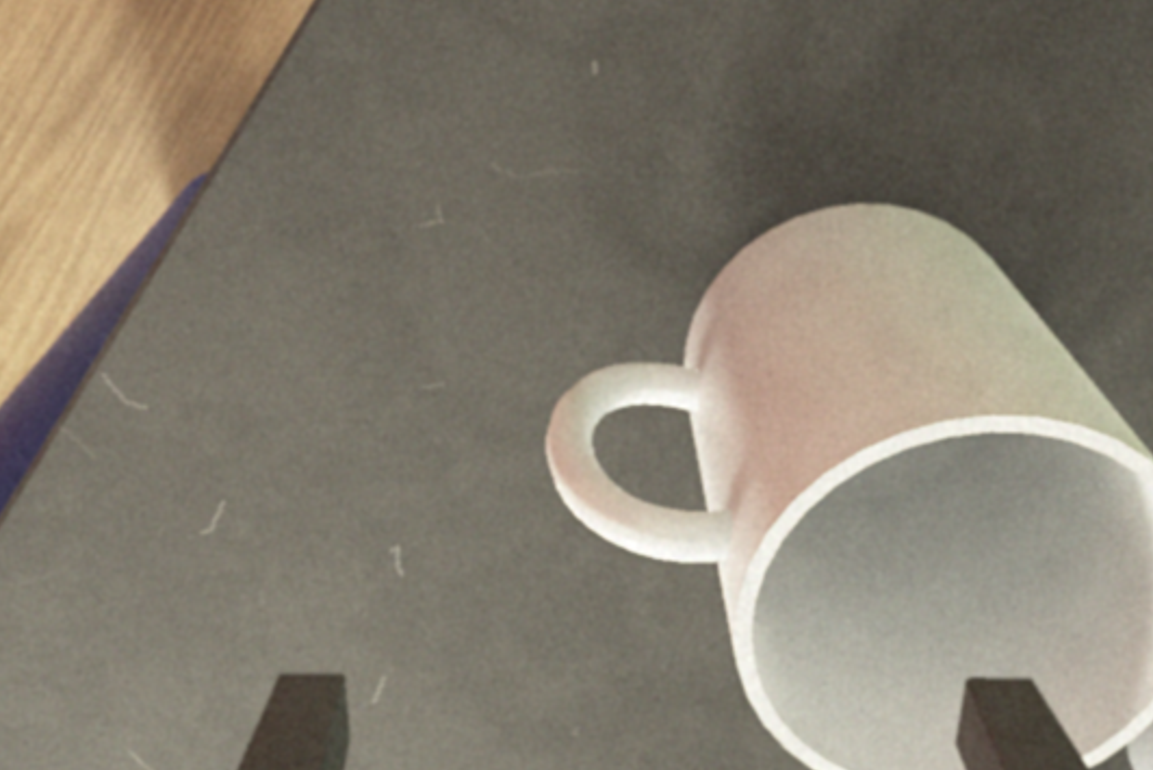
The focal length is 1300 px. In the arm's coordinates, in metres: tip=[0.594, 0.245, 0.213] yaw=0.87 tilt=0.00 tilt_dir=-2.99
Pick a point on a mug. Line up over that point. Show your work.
Mug: pixel (920, 525)
Where the gripper would land: (601, 147)
Gap right in the image ≈ 0.084 m
Gap up in the image ≈ -0.097 m
Image right, in the arm's axes = (cos(yaw), sin(yaw)) = (cos(0.87), sin(0.87)) = (0.645, 0.764)
Image up, in the arm's axes = (-sin(yaw), cos(yaw)) = (-0.764, 0.645)
Move = gap right × image right + gap up × image up = 0.084 × (0.645, 0.764) + (-0.097) × (-0.764, 0.645) = (0.128, 0.002) m
Goal = tip + move = (0.594, 0.245) + (0.128, 0.002) = (0.722, 0.247) m
Distance to move = √(0.128² + 0.002²) = 0.128 m
Lined up to begin with (within 0.02 m)? 0.128 ≥ 0.02, so no
